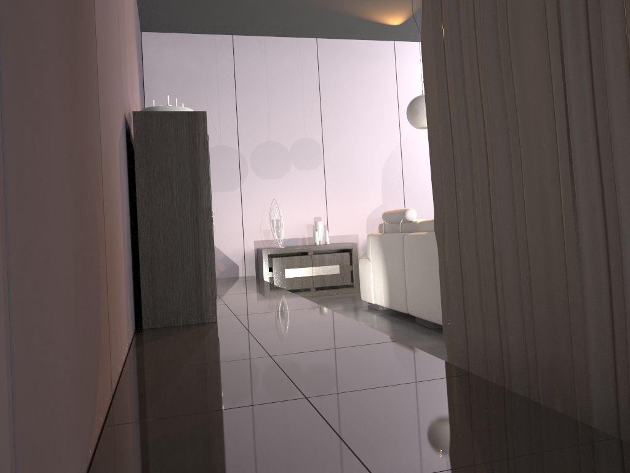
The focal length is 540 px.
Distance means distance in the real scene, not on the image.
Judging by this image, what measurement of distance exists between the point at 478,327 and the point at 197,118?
5.66 feet

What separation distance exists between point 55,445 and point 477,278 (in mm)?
1381

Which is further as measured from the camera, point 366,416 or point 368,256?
point 368,256

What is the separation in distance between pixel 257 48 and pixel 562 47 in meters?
5.29

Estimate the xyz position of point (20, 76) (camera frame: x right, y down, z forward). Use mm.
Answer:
(-383, -174, 710)

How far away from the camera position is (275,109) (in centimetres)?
633

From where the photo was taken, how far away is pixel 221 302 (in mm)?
3542

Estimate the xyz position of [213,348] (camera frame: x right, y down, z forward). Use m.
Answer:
(-0.39, 0.54, 2.11)

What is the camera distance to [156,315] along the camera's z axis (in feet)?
8.80

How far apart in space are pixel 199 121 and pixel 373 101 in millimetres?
4172

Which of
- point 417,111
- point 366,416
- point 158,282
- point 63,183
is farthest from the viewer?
point 417,111

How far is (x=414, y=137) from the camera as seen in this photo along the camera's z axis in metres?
6.77

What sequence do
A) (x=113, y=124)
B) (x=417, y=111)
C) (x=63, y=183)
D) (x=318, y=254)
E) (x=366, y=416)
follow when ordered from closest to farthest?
1. (x=63, y=183)
2. (x=366, y=416)
3. (x=113, y=124)
4. (x=417, y=111)
5. (x=318, y=254)

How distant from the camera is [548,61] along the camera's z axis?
1.45 metres

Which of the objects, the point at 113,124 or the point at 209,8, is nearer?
the point at 113,124

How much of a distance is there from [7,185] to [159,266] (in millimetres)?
2136

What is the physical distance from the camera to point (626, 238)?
47.6 inches

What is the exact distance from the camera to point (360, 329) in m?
2.34

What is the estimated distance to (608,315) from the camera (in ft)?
4.24

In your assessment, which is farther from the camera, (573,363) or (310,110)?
(310,110)

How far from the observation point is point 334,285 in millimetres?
5973

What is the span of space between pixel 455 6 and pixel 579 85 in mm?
688

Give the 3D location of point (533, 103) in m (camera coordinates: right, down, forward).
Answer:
(0.60, -0.29, 1.50)
